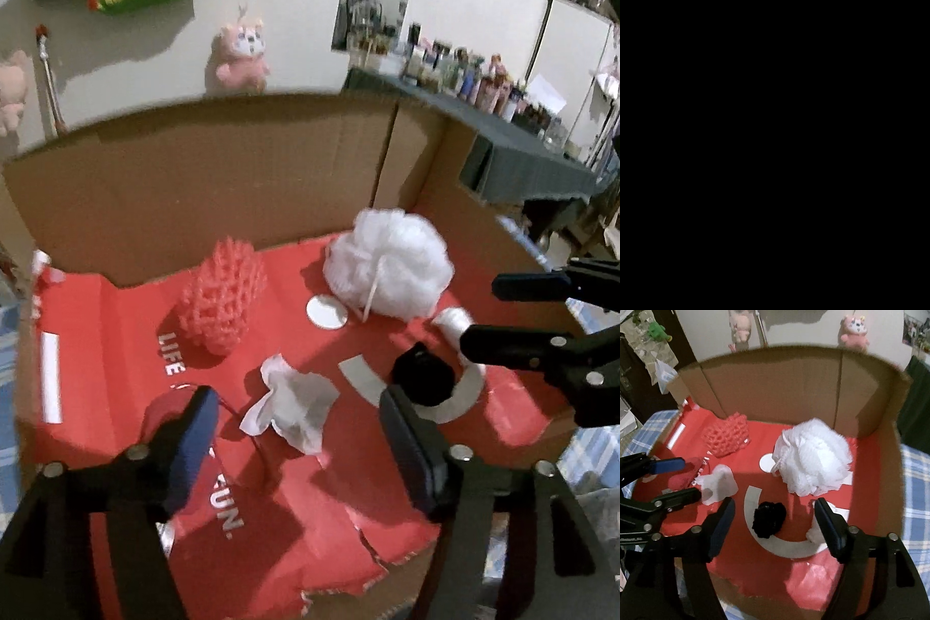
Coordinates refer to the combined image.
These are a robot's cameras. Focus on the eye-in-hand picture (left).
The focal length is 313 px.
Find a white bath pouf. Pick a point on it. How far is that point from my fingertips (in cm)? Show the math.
Where the fingertips would meet: at (297, 392), depth ≈ 13.1 cm
White bath pouf: at (392, 271), depth ≈ 20.7 cm
Ahead = object depth - fingertip depth = 20.7 - 13.1 = 7.6 cm
Right of the fingertips ≈ 6.5 cm
Down from the fingertips ≈ -6.2 cm
Straight-line distance = √(ahead² + right² + down²) = √(7.6² + 6.5² + (-6.2)²) = 11.8 cm
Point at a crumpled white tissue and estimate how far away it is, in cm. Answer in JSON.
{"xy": [292, 409], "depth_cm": 17.1}
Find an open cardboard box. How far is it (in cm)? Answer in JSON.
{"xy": [196, 197], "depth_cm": 20.0}
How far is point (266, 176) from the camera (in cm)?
21.1
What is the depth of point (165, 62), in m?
0.67
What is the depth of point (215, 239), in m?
0.24
